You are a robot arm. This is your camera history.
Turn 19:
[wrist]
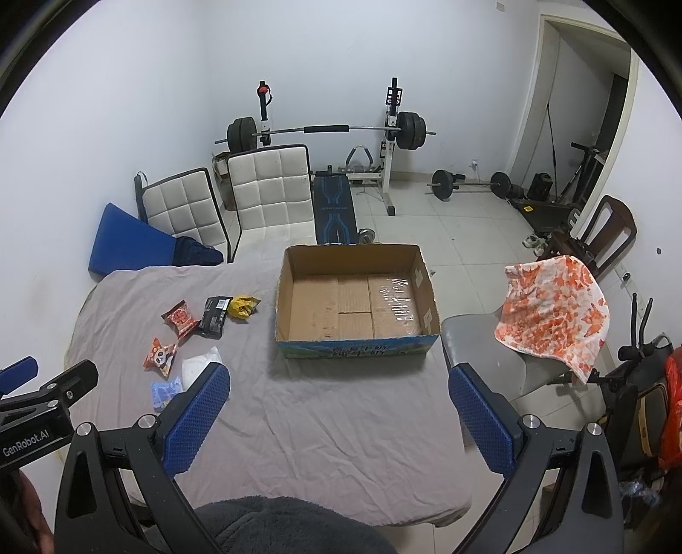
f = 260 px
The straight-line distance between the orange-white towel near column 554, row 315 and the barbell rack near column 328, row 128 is 185.8 cm.
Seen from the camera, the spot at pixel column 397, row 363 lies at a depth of 57.9 cm.
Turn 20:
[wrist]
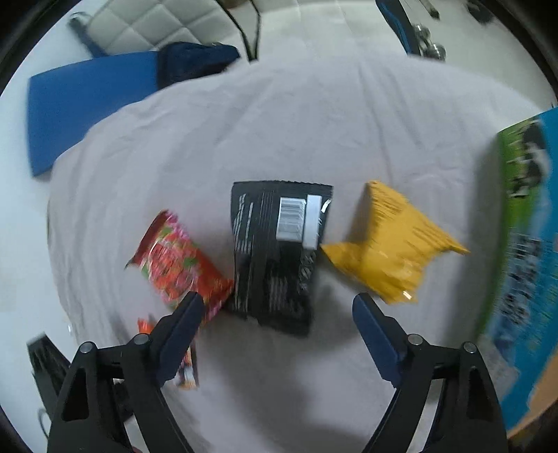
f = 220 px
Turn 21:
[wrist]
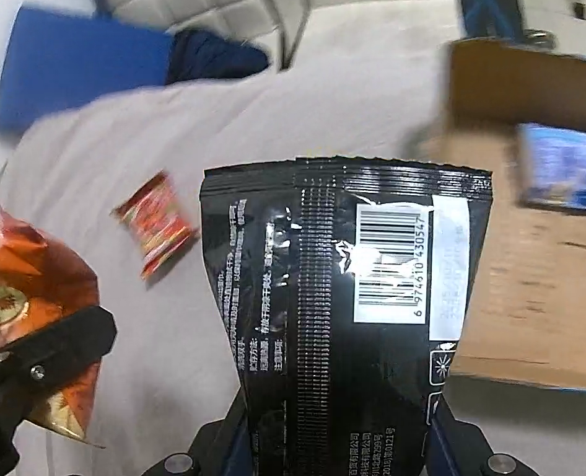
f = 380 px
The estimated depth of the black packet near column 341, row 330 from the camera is 9.0 cm.
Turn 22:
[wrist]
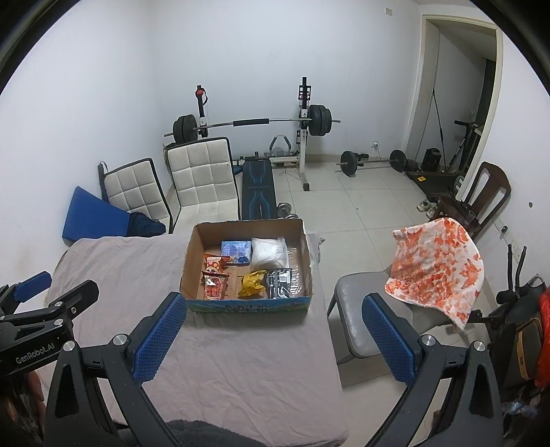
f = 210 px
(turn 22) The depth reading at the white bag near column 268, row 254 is 61.8 cm.
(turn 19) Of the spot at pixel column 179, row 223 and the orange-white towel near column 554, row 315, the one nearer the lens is the orange-white towel near column 554, row 315.
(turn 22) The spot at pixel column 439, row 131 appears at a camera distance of 209.1 cm.
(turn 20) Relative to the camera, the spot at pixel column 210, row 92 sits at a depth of 18.9 cm.
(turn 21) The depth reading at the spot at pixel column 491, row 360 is 27.9 cm.
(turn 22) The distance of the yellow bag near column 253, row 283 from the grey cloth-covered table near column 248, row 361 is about 21.7 cm.
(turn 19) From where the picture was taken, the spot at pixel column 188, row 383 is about 48.7 cm away.
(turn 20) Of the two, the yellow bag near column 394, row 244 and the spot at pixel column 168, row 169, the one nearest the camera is the yellow bag near column 394, row 244.
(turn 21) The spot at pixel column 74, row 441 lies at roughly 40.1 cm from the camera.
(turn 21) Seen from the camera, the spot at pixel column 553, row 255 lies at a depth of 29.1 cm.
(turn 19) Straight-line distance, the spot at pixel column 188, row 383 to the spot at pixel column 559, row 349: 113.0 cm.
